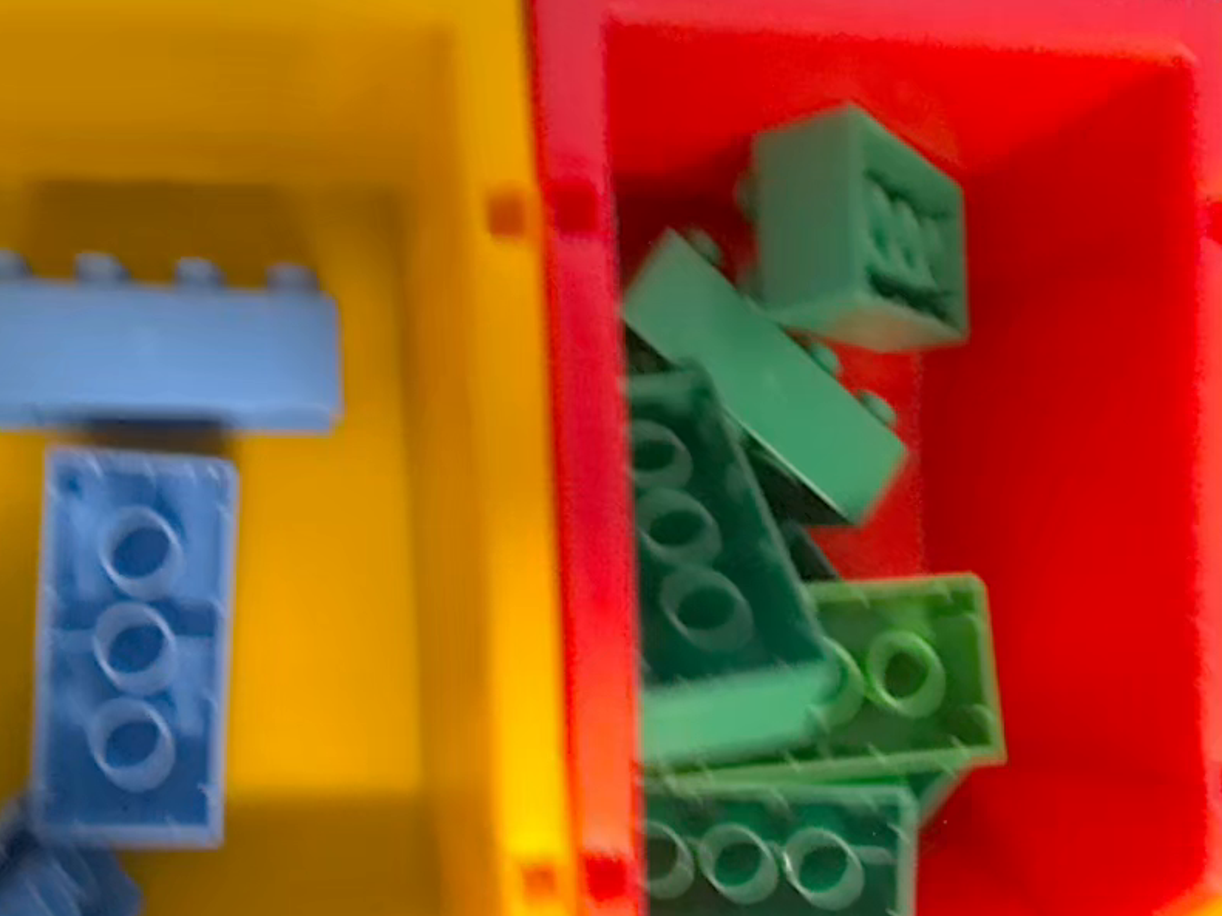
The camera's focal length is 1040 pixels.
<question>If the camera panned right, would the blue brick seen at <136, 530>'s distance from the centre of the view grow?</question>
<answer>yes</answer>
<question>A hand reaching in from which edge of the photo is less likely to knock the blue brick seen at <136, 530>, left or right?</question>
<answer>right</answer>
